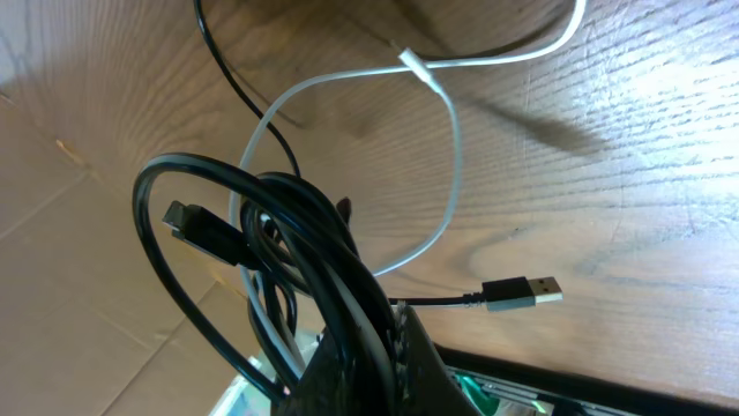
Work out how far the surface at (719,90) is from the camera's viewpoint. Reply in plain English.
In this image, the depth of the surface at (719,90) is roughly 133 mm.
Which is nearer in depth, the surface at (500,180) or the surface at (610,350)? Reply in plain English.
Looking at the surface at (500,180) and the surface at (610,350), the camera sits closer to the surface at (500,180).
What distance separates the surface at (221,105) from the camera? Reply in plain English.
The depth at the surface at (221,105) is 326 mm.
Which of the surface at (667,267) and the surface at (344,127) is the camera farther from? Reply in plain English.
Given the surface at (667,267) and the surface at (344,127), the farther one from the lens is the surface at (344,127).
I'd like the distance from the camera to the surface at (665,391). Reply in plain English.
The surface at (665,391) sits 290 mm from the camera.
